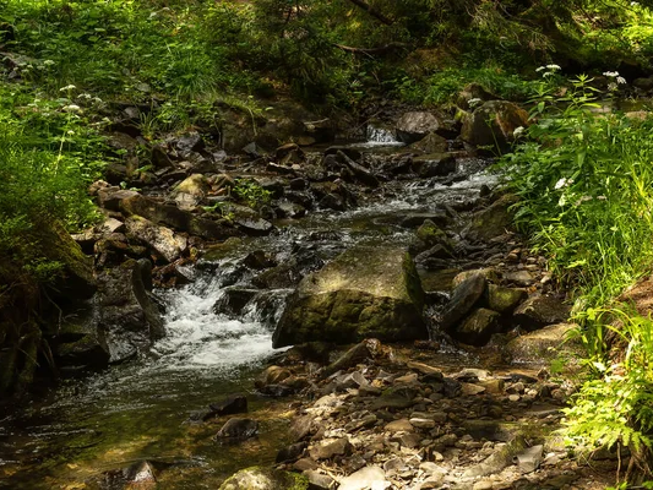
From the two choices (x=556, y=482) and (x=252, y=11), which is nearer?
(x=556, y=482)

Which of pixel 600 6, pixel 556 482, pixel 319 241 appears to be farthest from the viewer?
pixel 600 6

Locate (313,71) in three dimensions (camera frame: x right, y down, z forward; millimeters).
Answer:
(-257, -3315, 13752)

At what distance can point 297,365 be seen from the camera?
18.0 feet

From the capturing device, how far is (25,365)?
5342 millimetres

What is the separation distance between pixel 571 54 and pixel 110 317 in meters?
14.1

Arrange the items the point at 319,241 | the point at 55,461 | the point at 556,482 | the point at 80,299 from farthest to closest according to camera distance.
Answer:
the point at 319,241, the point at 80,299, the point at 55,461, the point at 556,482

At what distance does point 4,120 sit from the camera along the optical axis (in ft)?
22.8

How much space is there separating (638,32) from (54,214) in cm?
1774

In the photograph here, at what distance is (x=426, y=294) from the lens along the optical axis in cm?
627

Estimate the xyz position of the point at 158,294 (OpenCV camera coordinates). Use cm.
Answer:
(-166, 49, 711)

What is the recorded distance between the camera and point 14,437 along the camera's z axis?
462cm

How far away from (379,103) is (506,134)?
3.94 metres

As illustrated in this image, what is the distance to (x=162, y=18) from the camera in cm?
1525

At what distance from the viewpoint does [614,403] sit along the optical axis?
10.3 ft

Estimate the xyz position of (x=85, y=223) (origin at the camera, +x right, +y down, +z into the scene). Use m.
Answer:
(-2.45, -0.22, 7.32)

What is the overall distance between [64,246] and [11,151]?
35.5 inches

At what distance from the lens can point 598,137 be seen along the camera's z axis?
5823mm

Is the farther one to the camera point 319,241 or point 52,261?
point 319,241

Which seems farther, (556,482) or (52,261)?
(52,261)

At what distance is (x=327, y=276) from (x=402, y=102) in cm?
962

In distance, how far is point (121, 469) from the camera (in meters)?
4.03

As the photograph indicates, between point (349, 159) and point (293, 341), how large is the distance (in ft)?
18.6
